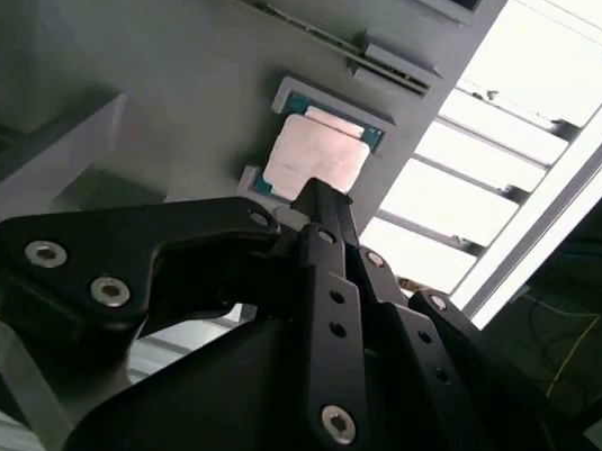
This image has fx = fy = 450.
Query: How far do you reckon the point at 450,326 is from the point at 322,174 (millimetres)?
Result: around 122 millimetres
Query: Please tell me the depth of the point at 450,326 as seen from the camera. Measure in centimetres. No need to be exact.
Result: around 11 centimetres
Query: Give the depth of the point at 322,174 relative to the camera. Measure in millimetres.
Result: around 218 millimetres
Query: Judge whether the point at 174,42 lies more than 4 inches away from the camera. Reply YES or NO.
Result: YES
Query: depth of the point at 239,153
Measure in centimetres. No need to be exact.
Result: around 23 centimetres
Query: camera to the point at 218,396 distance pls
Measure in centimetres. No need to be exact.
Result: around 7 centimetres
